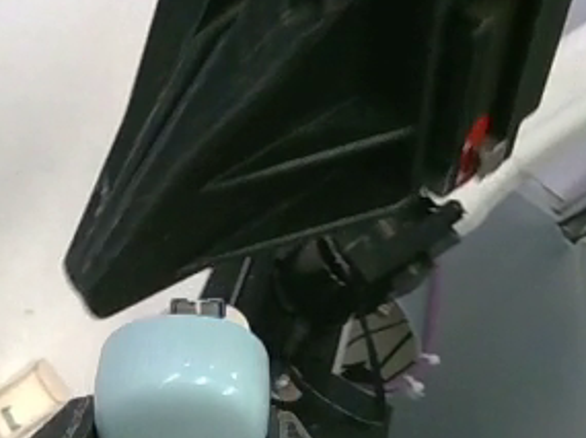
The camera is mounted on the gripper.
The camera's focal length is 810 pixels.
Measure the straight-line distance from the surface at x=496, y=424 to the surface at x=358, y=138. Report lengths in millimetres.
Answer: around 514 millimetres
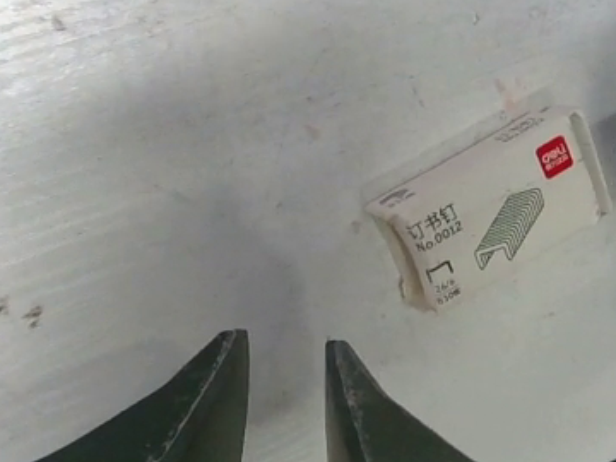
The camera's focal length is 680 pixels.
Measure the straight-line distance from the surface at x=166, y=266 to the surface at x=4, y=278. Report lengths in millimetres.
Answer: around 37 millimetres
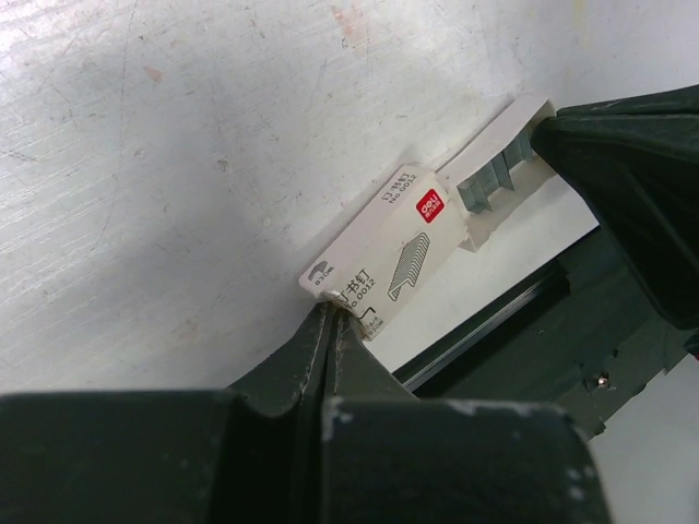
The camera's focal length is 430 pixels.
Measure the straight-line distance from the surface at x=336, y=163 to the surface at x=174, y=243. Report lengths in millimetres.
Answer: around 54 millimetres
